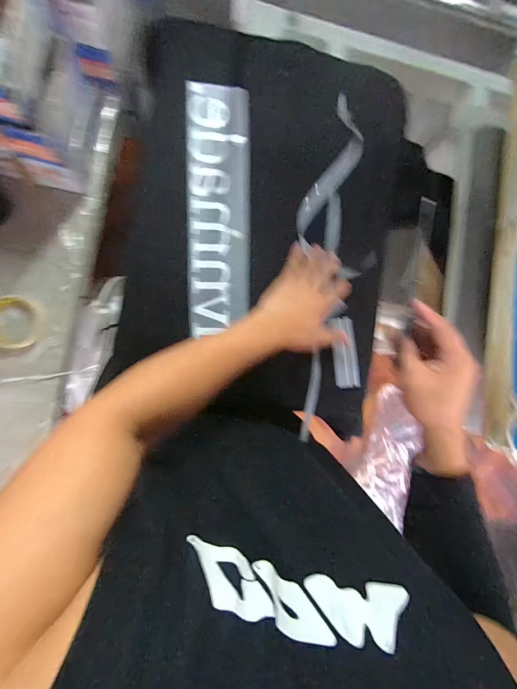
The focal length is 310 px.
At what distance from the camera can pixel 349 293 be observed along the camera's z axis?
49.8 cm

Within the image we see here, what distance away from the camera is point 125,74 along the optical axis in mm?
588

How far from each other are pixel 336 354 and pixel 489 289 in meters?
0.25

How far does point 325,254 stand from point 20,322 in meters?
0.54

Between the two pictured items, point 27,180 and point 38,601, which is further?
point 27,180

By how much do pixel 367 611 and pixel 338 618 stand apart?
20mm

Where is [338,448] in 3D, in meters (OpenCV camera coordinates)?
(0.357, 0.461, 1.386)

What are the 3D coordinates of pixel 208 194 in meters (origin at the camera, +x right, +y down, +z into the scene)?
(-0.077, -0.230, 0.480)

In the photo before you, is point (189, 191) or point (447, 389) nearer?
point (447, 389)

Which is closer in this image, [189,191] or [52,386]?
[189,191]

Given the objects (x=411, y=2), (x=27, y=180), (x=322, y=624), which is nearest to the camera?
(x=322, y=624)

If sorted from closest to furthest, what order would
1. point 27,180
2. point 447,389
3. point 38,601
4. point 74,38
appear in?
point 38,601
point 447,389
point 74,38
point 27,180

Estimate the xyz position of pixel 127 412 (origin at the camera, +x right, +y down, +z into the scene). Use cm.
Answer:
(-11.2, 5.8, 26.8)

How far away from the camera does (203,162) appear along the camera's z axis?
0.48 meters

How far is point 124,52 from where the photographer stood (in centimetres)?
57.3

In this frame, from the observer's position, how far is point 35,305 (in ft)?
1.81

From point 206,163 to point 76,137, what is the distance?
236 millimetres

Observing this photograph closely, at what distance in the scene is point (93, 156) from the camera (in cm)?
57.6

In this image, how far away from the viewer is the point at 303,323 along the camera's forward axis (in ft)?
1.37

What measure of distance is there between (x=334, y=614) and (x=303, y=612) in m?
0.02

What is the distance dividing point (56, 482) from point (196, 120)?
516 millimetres

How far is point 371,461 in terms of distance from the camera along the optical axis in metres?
1.43

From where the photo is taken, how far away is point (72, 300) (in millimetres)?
577
